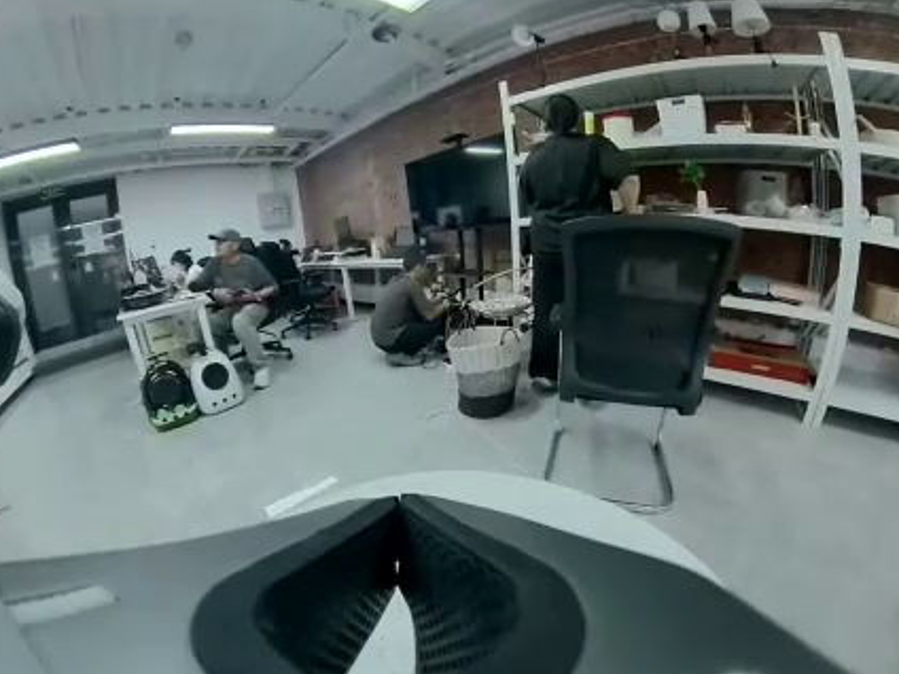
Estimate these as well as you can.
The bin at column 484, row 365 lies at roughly 151cm from the camera.
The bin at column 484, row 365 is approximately 35cm in width.
